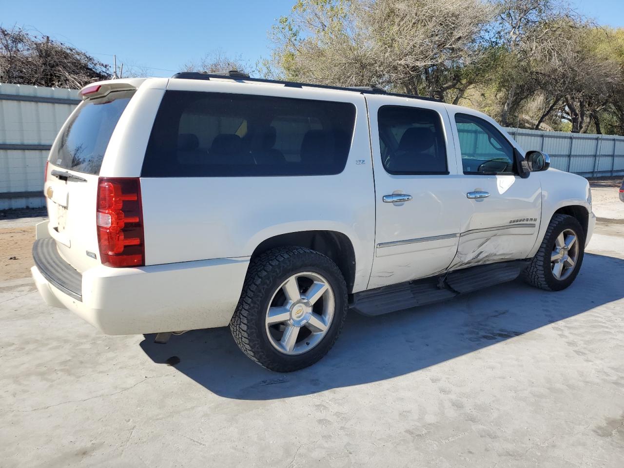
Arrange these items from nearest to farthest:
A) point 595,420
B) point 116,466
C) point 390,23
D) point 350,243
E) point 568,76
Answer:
1. point 116,466
2. point 595,420
3. point 350,243
4. point 390,23
5. point 568,76

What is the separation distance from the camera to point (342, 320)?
3576 mm

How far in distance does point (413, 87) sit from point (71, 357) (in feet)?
57.9

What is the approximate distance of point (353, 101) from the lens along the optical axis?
364cm

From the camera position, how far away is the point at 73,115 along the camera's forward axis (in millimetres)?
3715

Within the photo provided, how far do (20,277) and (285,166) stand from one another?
3.86 meters

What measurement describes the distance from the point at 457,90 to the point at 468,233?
21.2m

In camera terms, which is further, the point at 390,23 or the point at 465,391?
the point at 390,23

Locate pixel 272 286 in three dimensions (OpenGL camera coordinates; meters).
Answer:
(-0.25, -0.33, -3.14)

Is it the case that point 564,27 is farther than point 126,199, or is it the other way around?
point 564,27

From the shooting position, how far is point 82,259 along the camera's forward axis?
2939mm

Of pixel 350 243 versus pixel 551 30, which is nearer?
pixel 350 243

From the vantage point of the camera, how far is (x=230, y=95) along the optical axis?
308 centimetres

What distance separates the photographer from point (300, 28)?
853 inches

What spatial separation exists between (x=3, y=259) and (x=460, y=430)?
5756mm

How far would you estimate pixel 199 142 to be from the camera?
9.61ft

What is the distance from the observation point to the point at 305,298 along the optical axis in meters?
3.38

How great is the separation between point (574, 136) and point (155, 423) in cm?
2116

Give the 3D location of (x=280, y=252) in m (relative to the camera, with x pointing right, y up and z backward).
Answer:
(-0.20, -0.12, -3.23)

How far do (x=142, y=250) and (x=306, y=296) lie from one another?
116 cm

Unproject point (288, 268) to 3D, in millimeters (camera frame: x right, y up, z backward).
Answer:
(-148, -215, -3174)

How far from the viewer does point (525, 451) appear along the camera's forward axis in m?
2.60

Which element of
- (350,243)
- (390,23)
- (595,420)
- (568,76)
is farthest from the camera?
(568,76)
